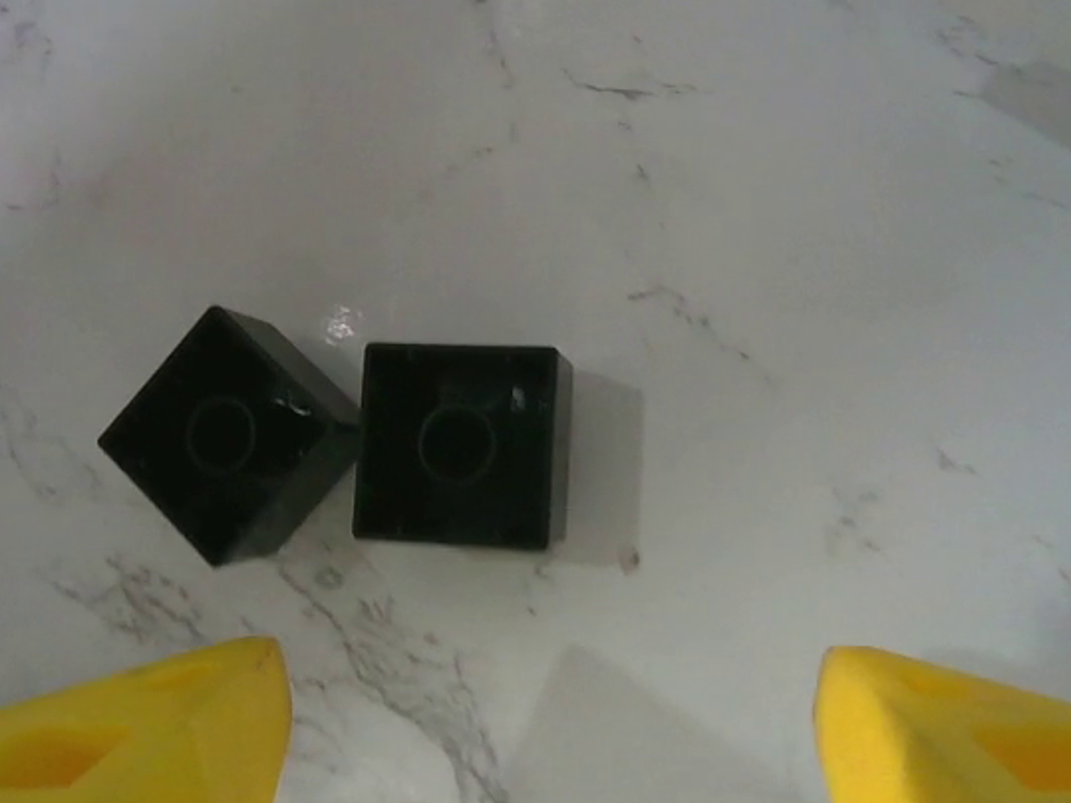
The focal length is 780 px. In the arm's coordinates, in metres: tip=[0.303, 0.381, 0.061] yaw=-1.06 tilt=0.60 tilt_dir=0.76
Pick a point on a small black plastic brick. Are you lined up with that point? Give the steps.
Small black plastic brick: pixel (237, 436)
Where the gripper would land if lowered vertically: (598, 623)
Offset right in the image ≈ -0.057 m
Offset up in the image ≈ 0.033 m
Image right, in the arm's axes = (cos(yaw), sin(yaw)) = (cos(-1.06), sin(-1.06)) = (0.489, -0.872)
Image up, in the arm's axes = (-sin(yaw), cos(yaw)) = (0.872, 0.489)
Move = offset right × image right + offset up × image up = -0.057 × (0.489, -0.872) + 0.033 × (0.872, 0.489) = (0.001, 0.066) m
Goal = tip + move = (0.303, 0.381) + (0.001, 0.066) = (0.304, 0.447) m
Distance to move = √(0.001² + 0.066²) = 0.066 m
Lined up (within 0.02 m)? 0.066 ≥ 0.02, so no
